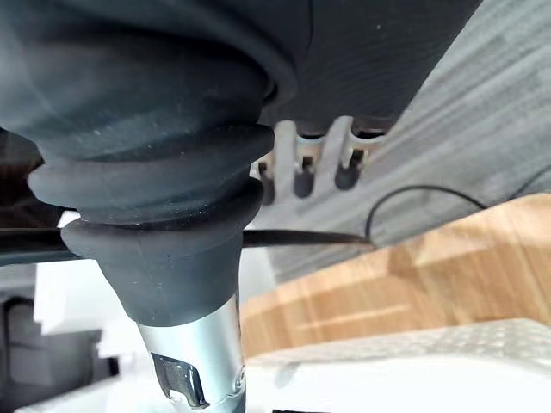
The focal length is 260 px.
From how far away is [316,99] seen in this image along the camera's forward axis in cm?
7.1

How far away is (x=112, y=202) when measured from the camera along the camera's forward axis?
1.99 inches

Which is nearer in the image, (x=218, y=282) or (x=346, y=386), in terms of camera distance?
(x=218, y=282)

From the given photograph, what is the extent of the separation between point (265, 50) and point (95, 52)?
0.089ft

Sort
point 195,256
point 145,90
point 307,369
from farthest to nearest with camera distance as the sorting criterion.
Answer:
point 307,369, point 195,256, point 145,90

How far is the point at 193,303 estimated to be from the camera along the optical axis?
6.6 centimetres

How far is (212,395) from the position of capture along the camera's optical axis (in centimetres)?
7.6

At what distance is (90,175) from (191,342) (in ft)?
0.158

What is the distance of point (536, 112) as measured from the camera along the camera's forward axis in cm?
44.4

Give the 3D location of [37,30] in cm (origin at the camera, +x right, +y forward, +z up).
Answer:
(-2.8, 3.0, 2.2)

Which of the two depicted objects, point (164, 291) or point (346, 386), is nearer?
point (164, 291)

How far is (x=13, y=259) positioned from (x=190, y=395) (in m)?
0.059

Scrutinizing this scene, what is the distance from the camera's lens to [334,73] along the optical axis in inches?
2.43

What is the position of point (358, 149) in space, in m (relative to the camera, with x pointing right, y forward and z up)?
(0.041, 0.119, 0.031)

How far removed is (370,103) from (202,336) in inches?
3.14

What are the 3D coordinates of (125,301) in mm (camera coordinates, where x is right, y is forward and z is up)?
(-37, 66, -22)

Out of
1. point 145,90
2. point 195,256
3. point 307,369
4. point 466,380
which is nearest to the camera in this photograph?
point 145,90

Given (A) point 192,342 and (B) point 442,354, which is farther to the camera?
(B) point 442,354

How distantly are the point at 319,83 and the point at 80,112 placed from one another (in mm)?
51

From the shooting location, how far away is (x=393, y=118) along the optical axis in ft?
0.272

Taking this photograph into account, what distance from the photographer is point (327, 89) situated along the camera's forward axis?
67 mm

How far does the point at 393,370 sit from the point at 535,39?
0.653 metres

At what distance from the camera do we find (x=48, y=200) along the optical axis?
0.053 m
